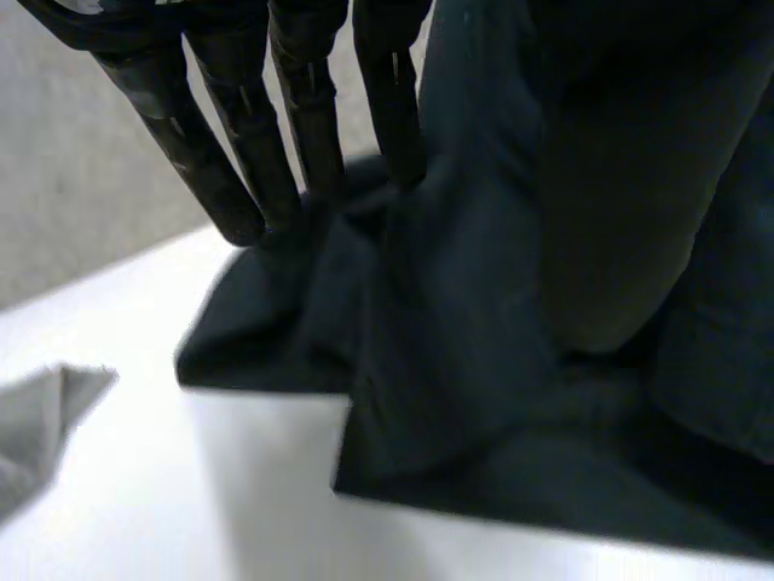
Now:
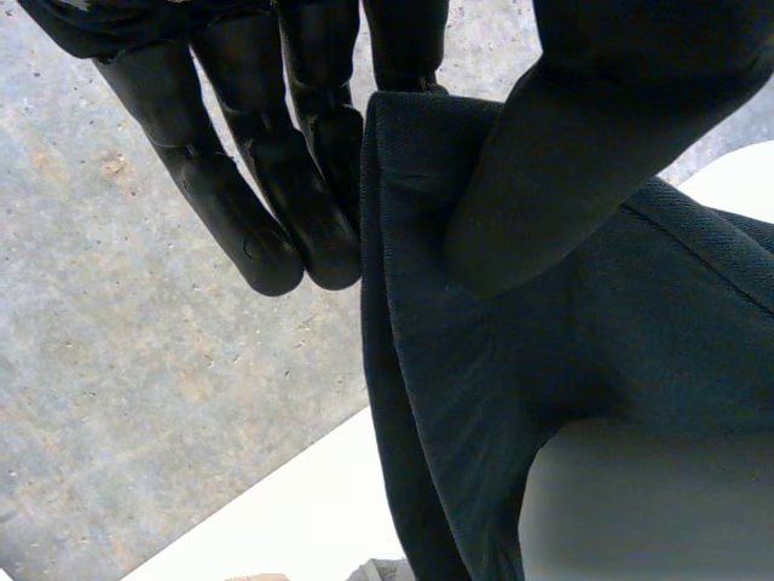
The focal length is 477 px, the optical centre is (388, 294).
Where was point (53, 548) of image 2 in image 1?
out of view
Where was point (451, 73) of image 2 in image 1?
out of view
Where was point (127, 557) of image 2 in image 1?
out of view
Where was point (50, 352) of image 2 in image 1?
out of view
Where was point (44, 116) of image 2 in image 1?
out of view
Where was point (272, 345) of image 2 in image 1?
[39, 151]
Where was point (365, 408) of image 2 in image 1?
[159, 246]
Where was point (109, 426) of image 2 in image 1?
out of view
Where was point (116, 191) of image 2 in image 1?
out of view
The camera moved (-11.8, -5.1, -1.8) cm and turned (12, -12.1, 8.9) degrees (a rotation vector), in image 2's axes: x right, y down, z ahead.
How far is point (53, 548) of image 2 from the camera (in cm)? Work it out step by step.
Same point in image 1: out of view, so can't triangulate
Depth ≈ 53.1 cm
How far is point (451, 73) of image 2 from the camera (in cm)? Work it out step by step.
Same point in image 1: out of view, so can't triangulate
Depth ≈ 65.9 cm
